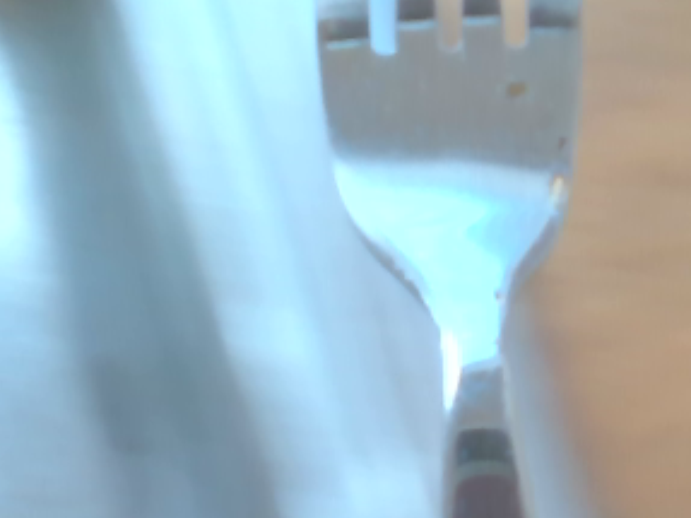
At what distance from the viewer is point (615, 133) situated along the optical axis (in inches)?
9.77

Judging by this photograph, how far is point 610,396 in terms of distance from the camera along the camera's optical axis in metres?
0.243

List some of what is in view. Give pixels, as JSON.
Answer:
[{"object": "fork", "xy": [456, 220]}]

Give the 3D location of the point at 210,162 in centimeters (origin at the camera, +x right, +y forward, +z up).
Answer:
(-2.2, 23.5, 1.6)

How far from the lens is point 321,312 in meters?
0.232

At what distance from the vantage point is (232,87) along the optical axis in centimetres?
23.5

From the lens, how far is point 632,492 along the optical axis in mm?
242

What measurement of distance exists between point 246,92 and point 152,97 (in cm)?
1.6

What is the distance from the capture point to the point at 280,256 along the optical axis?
0.233 metres

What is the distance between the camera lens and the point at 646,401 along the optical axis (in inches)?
9.61

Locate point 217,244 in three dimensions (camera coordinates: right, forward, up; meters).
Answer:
(-0.020, 0.234, 0.002)

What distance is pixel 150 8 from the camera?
23.8 cm

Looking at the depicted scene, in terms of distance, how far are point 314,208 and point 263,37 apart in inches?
1.13

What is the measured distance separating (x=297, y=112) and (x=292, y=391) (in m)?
0.045
